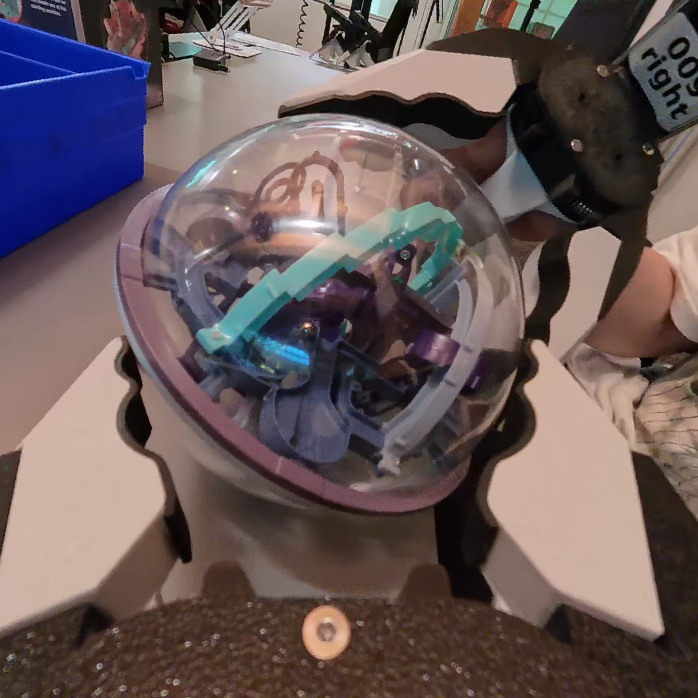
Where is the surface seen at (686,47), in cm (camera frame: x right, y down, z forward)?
(13.0, -11.6, 16.5)

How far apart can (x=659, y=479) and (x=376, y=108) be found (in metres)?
0.153

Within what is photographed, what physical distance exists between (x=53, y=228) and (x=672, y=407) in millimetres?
533

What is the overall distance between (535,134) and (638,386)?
0.316 metres

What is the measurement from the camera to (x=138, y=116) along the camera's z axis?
1.220ft

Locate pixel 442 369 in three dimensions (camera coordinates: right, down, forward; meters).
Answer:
(0.027, 0.007, 0.116)

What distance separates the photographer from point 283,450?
0.337 feet

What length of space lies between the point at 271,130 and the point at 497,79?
0.103 m

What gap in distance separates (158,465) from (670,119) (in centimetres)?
24.6

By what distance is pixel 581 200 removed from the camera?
0.185 metres

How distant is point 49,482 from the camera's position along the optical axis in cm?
7.0

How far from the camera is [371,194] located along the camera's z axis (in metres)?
0.124

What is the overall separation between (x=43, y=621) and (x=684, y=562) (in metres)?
0.098

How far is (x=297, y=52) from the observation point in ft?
5.232

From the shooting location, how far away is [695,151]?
3225 mm

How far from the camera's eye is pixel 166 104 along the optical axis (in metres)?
0.641

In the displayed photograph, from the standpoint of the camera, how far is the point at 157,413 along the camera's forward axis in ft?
0.678

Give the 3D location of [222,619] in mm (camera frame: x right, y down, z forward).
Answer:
(-17, 36, 49)
